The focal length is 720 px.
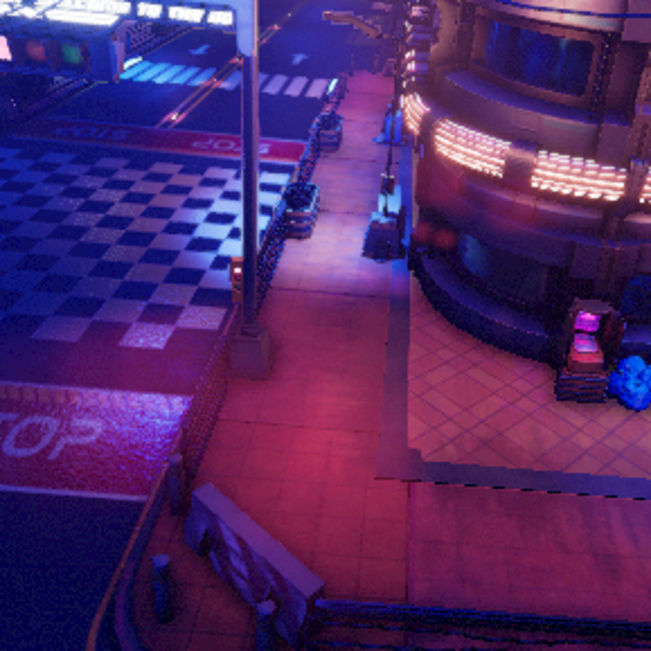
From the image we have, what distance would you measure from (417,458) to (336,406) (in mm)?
2020

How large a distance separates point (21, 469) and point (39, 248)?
8303 millimetres

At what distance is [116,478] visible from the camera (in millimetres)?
12703

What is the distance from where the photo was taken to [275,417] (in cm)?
1377

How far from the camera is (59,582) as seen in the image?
11018 millimetres

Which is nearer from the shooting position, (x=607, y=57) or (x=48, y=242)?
(x=607, y=57)

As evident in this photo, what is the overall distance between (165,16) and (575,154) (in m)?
7.65

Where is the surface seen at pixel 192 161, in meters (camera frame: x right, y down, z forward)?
(-4.53, -5.90, 25.64)

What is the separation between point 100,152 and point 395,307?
555 inches

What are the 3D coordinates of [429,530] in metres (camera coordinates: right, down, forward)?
(1.69, 3.15, 11.55)

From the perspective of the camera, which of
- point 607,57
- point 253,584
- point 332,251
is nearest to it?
point 253,584

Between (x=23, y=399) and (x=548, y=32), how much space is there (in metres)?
12.0

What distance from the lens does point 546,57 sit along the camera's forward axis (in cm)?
1321

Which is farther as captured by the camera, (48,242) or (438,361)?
(48,242)

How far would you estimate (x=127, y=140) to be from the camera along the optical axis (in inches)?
1067

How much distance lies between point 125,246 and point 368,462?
1030cm

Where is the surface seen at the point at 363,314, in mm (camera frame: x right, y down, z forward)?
(984, -334, 16955)

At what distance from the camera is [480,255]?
1629 centimetres

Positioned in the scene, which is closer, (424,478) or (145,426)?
(424,478)

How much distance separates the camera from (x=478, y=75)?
48.4 ft

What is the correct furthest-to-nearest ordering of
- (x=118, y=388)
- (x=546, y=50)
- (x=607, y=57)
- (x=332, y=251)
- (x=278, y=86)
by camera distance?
(x=278, y=86) → (x=332, y=251) → (x=118, y=388) → (x=546, y=50) → (x=607, y=57)

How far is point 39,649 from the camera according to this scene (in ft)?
33.4

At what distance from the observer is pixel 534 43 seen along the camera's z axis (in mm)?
13281
